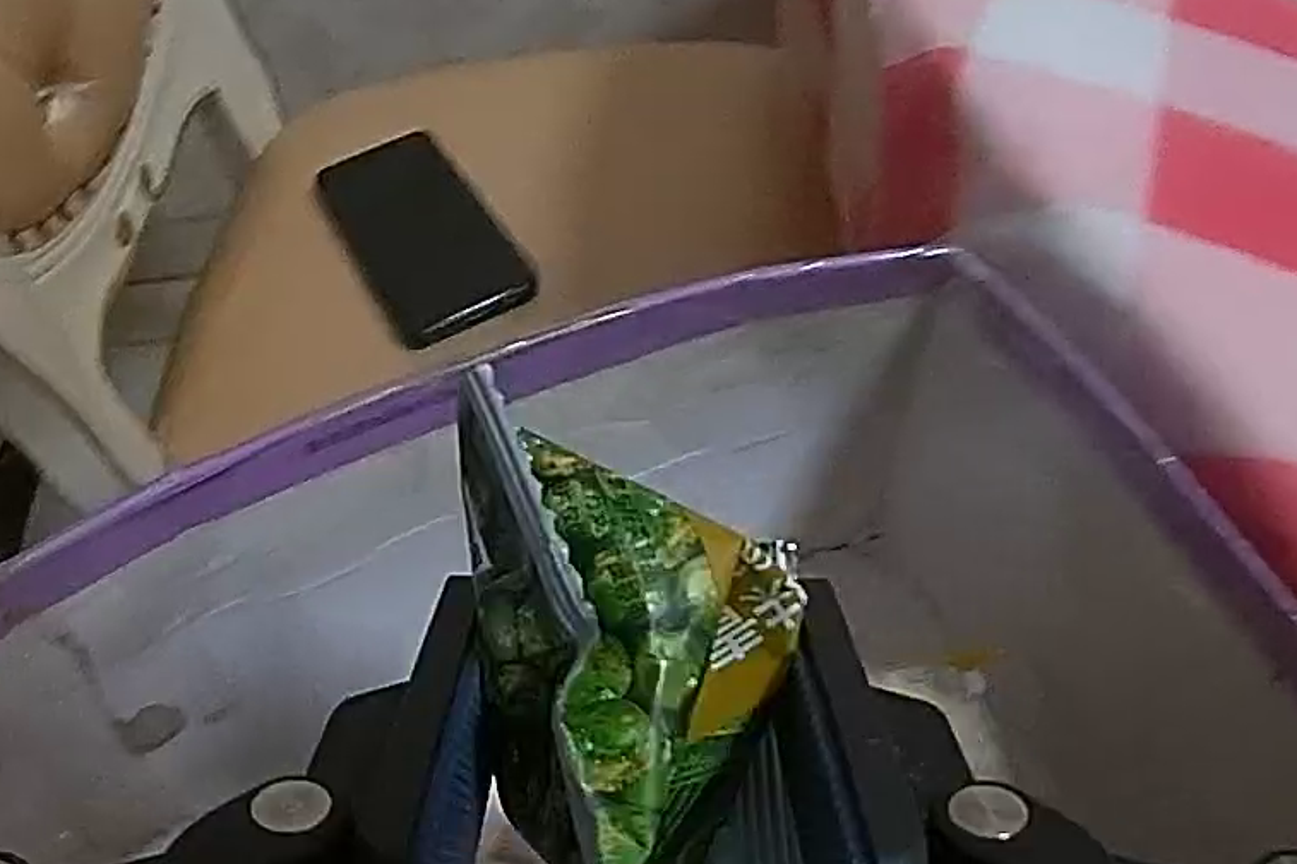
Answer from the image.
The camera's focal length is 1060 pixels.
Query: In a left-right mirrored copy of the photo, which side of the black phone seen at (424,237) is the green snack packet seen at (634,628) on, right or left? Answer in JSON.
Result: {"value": "left"}
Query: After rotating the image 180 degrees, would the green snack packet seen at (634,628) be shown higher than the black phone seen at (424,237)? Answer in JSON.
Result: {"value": "yes"}
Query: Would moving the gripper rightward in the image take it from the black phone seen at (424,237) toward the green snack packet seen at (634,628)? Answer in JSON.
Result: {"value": "yes"}
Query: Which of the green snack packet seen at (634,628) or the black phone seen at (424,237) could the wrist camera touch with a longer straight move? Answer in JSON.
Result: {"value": "the black phone"}
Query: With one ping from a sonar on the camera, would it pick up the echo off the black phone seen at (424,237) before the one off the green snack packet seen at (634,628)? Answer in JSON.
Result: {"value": "no"}
